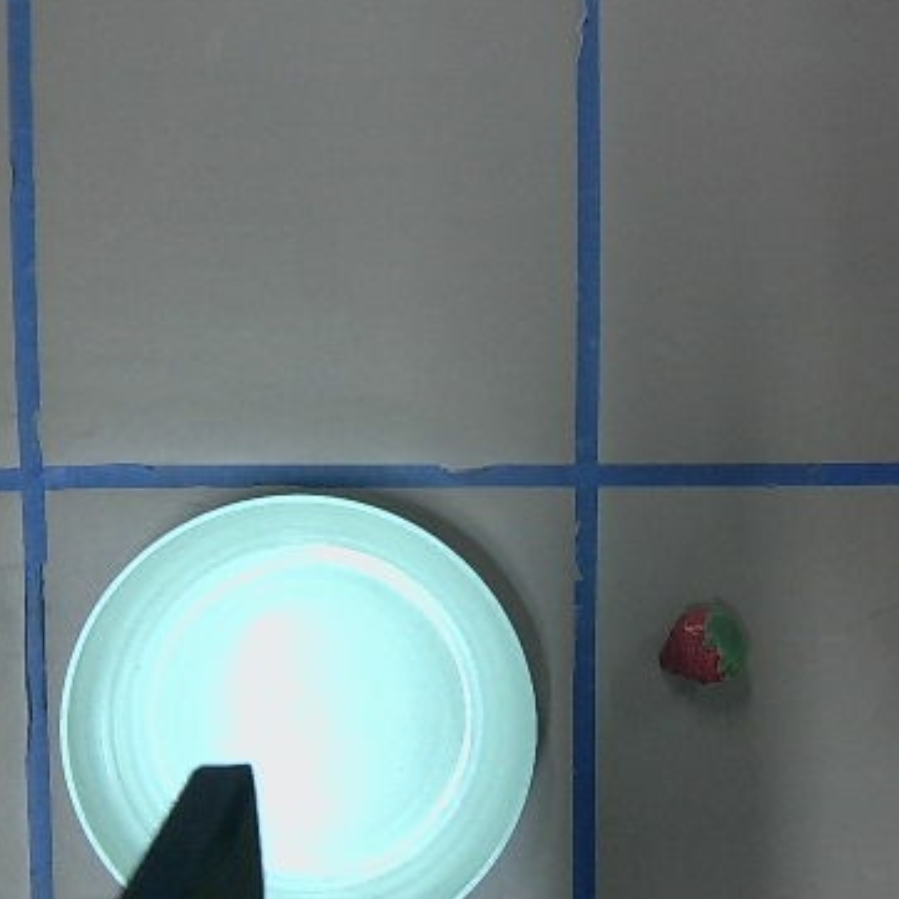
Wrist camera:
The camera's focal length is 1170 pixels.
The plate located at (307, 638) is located 0.36 m from the end effector's fingertips.
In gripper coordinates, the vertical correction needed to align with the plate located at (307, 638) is 0.08 m down.
